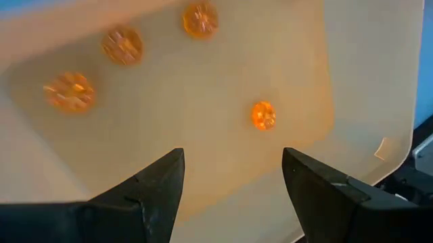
Q1. Along the gripper's pointing direction, would the tan tray located at <202, 155> lie beyond a 5 inches advance? Return a boolean.
A1. false

Q2. In this picture, the tan tray located at <202, 155> is left of the gripper or right?
A2. Left, as far as I can tell.

